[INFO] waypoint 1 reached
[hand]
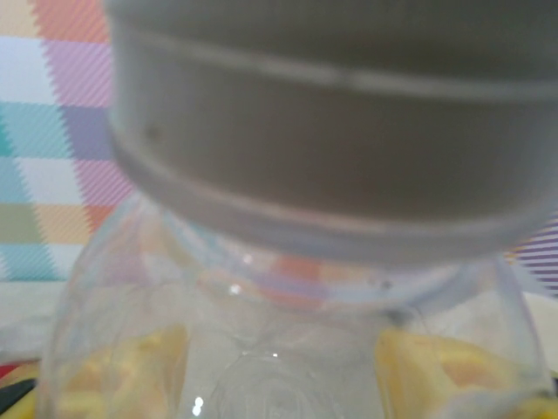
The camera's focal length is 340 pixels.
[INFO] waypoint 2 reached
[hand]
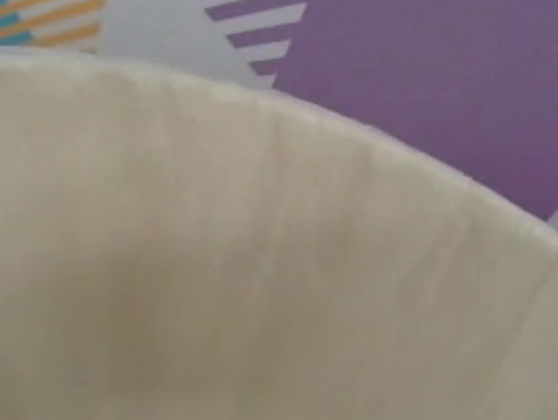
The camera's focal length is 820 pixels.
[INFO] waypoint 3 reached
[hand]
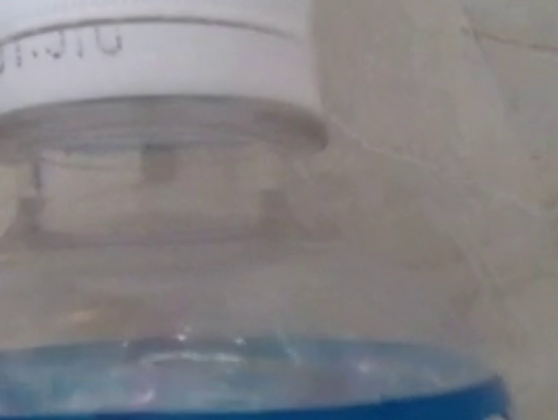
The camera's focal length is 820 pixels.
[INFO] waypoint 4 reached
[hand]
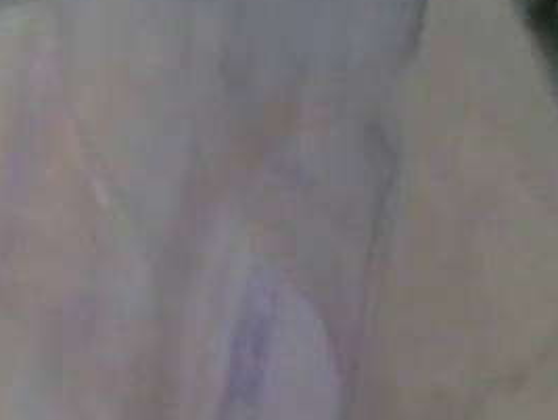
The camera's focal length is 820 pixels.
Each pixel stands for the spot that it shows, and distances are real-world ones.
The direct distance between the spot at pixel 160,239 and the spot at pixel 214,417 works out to 1.3 inches.
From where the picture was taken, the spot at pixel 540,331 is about 5.4 inches away.
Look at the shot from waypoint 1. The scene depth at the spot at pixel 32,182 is 22.1 inches.
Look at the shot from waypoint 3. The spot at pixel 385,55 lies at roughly 4.3 inches from the camera.
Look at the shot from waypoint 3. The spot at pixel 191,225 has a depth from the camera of 2.6 inches.
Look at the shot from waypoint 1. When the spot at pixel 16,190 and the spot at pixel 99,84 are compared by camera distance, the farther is the spot at pixel 16,190.
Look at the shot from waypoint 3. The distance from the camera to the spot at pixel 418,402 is 2.1 inches.
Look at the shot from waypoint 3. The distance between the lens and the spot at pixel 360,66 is 4.3 inches.
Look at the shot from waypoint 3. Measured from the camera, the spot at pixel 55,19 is 2.5 inches away.
